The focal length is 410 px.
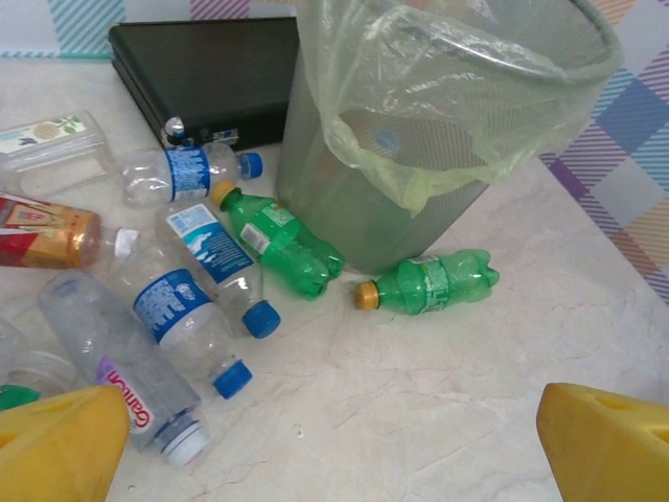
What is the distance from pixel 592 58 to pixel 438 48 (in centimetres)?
17.9

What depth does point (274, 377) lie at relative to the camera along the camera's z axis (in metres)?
0.383

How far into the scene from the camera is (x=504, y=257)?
22.23 inches

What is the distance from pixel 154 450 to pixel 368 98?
0.308 meters

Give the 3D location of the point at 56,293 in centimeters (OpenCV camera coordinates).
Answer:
(-21.8, 3.3, 32.7)

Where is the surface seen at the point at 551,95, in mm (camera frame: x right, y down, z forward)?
(147, -103, 268)

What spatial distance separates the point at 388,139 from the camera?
0.964ft

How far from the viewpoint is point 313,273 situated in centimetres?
40.5

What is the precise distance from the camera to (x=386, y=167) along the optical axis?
0.320 meters

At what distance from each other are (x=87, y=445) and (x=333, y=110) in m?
0.242

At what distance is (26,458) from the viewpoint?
64 millimetres

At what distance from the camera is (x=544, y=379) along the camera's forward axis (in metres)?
0.467

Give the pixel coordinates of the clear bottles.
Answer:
(172,310)

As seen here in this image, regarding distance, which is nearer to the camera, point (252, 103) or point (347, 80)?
point (347, 80)

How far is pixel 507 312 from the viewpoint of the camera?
51.0 centimetres

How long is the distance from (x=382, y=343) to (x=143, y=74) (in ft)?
1.342

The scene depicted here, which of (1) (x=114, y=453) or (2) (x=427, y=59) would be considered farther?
(2) (x=427, y=59)

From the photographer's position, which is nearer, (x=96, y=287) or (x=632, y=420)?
(x=632, y=420)
